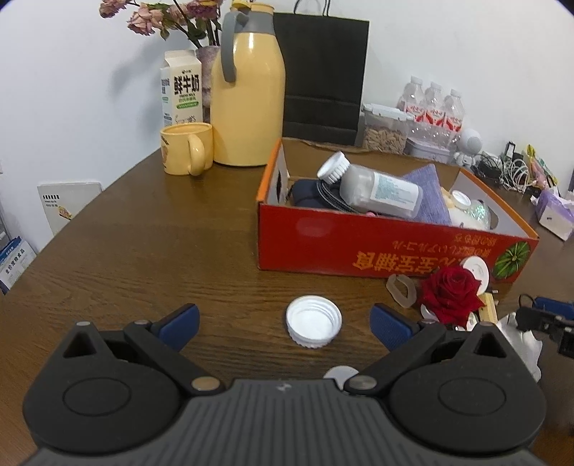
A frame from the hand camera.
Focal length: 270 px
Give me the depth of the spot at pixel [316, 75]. Approximately 49.3 cm.
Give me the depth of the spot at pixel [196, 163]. Approximately 38.5 cm.
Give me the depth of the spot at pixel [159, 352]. Approximately 7.1 cm.
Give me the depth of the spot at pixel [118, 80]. Approximately 57.9 cm.
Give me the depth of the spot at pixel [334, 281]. Approximately 24.4 cm.
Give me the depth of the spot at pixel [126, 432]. Approximately 3.7 cm.
